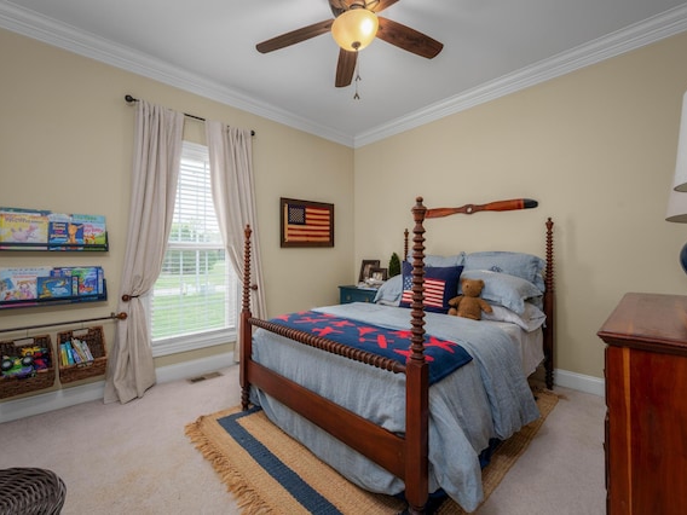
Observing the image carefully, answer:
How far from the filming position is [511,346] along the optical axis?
205cm

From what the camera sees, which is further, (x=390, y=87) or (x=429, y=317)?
(x=390, y=87)

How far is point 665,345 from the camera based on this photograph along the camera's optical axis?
0.75m

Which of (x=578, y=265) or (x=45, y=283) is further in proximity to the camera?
(x=578, y=265)

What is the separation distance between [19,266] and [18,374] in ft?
2.41

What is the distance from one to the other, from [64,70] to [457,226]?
372 cm

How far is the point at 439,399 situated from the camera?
1.42m

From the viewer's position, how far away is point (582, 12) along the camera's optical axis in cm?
234

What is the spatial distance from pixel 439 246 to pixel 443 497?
2573 mm

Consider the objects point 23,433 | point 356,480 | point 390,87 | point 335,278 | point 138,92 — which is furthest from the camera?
point 335,278

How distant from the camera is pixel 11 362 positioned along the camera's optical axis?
80.9 inches

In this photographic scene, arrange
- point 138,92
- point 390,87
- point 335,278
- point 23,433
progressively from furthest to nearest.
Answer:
point 335,278
point 390,87
point 138,92
point 23,433

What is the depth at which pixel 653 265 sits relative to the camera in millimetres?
2535

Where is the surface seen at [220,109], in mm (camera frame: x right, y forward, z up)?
(-1253, 3249, 1507)

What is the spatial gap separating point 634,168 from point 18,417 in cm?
485

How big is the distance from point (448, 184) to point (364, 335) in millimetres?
2409

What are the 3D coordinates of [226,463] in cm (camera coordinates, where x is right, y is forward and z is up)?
(-64, 175, -113)

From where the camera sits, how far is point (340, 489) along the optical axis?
160cm

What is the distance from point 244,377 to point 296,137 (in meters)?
2.84

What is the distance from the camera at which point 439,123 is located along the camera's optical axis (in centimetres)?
372

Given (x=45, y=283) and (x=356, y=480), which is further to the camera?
(x=45, y=283)

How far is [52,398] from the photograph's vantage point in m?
2.30

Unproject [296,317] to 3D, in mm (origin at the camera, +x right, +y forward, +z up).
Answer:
(-346, 2374, -438)
